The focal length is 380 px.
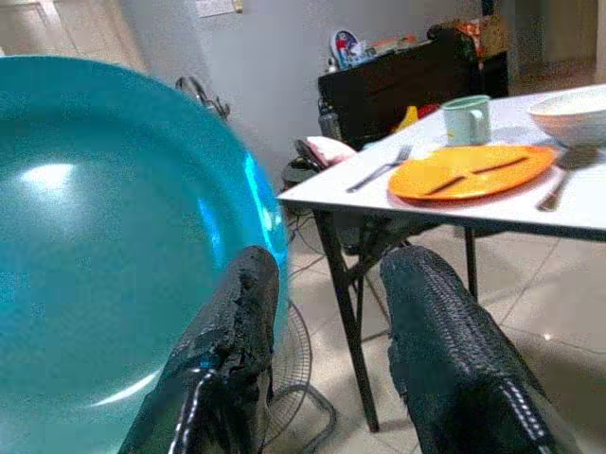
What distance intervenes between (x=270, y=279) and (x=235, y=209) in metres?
0.12

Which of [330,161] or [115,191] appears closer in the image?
[115,191]

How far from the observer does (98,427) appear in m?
0.15

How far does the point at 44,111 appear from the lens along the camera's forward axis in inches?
7.15

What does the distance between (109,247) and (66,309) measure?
34 mm

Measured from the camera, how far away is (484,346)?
62 millimetres

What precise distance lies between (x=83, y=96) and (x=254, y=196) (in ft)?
0.31

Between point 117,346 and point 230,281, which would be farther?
point 117,346

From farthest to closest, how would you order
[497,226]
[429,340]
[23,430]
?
[497,226]
[23,430]
[429,340]

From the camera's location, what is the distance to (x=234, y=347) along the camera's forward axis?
0.206 ft

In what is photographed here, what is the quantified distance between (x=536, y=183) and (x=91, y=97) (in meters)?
0.57

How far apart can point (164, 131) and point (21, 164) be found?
0.07m

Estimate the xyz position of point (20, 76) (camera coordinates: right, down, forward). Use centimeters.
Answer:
(-13.4, -7.0, 18.2)

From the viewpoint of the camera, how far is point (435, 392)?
0.209 feet

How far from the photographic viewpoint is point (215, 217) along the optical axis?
0.640ft

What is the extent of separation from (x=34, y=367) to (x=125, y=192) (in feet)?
0.28

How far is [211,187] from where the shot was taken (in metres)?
0.20

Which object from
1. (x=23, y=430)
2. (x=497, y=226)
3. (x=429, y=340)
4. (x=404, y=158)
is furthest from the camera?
(x=404, y=158)

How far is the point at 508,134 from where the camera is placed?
30.61 inches

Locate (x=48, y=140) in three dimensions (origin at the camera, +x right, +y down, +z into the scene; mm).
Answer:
(-122, -40, 184)

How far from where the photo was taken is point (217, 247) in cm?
19.1

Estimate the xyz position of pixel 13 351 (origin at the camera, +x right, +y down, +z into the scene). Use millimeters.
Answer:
(-122, 54, 163)

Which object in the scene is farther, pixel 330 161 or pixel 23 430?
pixel 330 161
